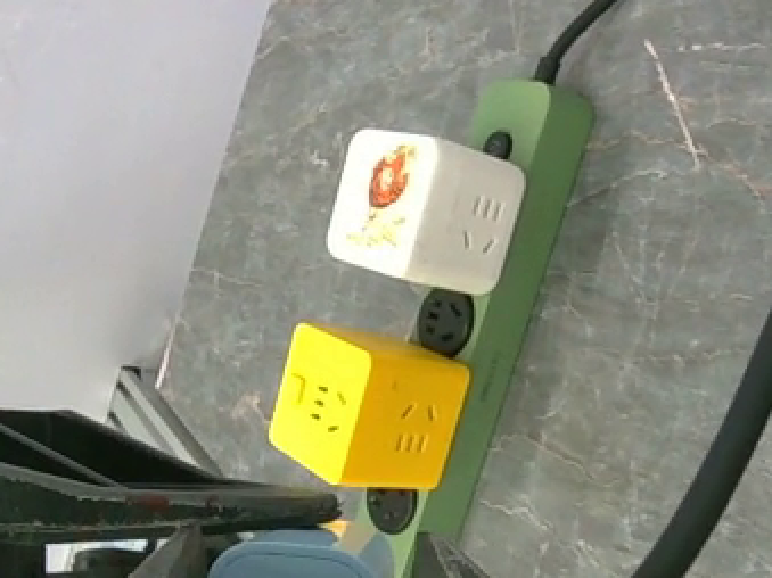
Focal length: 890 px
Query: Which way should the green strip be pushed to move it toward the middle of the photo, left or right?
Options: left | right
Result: left
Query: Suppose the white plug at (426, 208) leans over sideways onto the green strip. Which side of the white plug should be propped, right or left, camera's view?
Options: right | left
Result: right
